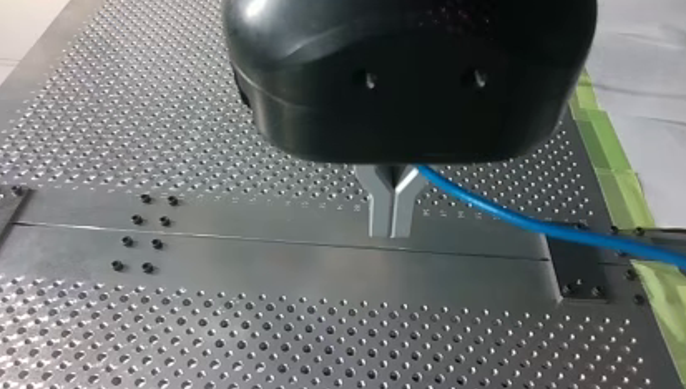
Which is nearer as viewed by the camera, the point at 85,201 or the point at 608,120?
the point at 85,201

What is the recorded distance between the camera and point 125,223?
54.7 centimetres

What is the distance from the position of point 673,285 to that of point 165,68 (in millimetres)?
692

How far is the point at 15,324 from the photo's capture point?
46.4cm

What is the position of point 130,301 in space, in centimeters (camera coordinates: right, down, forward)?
(-20.3, 10.3, 48.5)

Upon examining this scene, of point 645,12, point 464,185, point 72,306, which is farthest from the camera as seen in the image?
point 645,12

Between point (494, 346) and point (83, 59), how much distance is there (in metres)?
0.68

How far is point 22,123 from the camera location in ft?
2.12

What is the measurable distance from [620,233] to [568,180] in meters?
0.09

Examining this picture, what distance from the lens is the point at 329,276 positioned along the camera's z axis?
51.2 cm

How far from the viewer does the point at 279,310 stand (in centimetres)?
48.4

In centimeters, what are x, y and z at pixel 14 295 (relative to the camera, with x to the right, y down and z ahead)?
(-31.3, 9.6, 48.5)

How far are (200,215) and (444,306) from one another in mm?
279

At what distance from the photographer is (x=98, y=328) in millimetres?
465

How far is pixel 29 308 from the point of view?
1.561ft

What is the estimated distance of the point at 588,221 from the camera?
1.882ft

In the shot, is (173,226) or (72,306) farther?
(173,226)

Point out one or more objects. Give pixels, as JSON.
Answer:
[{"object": "cable", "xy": [534, 225]}]
